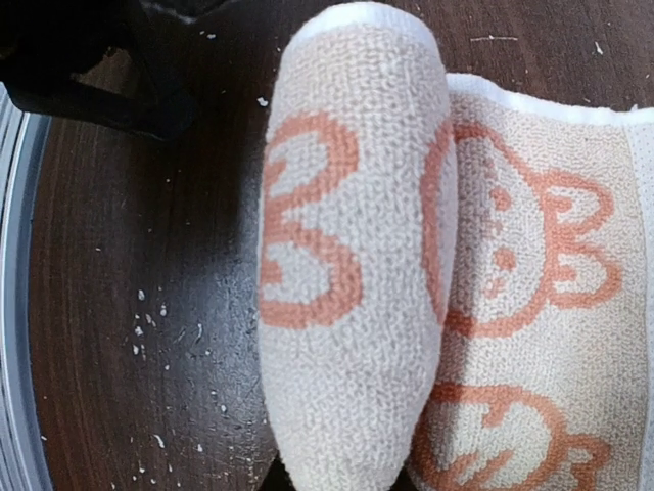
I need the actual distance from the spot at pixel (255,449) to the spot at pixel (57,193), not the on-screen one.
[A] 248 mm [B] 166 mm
[B] 166 mm
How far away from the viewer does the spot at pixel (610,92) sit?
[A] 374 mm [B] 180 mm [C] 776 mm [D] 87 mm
[D] 87 mm
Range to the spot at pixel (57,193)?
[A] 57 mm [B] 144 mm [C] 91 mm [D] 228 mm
[B] 144 mm
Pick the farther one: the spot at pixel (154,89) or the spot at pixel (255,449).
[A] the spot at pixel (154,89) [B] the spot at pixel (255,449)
[A] the spot at pixel (154,89)
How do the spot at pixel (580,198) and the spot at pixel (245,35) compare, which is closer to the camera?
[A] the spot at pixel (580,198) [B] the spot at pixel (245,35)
[A] the spot at pixel (580,198)
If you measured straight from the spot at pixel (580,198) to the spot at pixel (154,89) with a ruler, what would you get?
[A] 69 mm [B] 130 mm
[B] 130 mm
